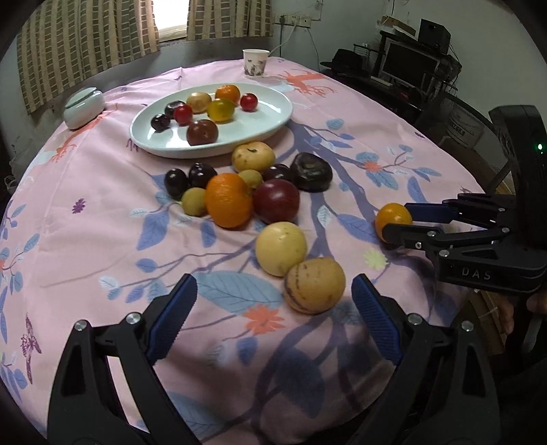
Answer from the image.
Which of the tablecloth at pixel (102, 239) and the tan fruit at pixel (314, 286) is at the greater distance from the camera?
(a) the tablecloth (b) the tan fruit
a
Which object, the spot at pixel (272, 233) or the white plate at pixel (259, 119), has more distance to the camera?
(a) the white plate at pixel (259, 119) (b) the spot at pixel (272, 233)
a
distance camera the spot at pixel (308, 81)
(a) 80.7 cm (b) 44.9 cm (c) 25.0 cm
b
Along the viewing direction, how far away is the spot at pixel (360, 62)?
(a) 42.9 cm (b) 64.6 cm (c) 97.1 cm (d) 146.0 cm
c
